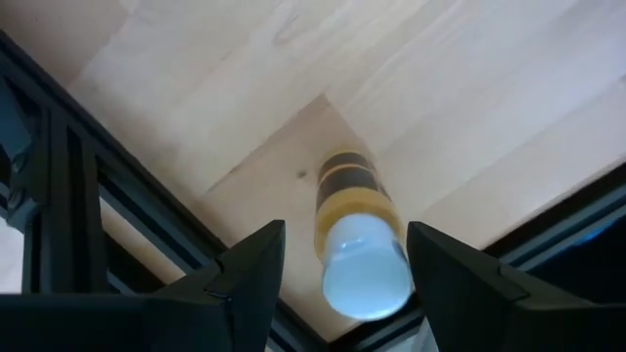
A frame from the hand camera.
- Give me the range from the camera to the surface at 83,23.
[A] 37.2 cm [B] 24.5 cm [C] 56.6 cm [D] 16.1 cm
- D
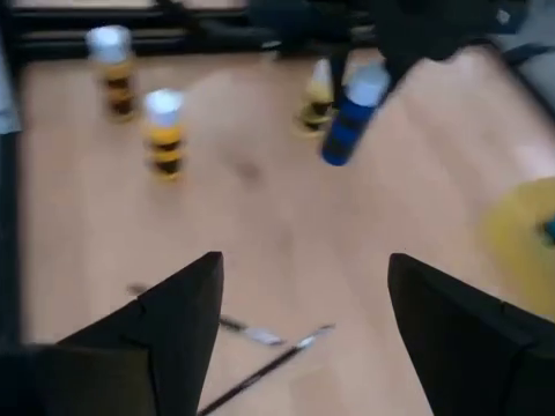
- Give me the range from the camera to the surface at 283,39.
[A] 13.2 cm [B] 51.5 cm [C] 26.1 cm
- B
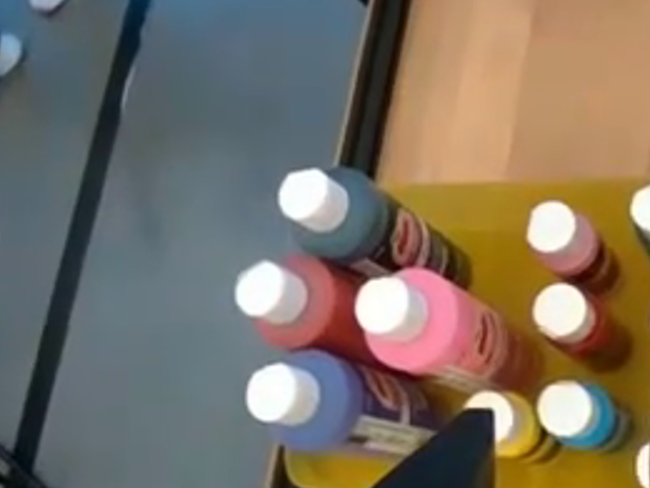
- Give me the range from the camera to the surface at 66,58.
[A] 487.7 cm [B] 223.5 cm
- B
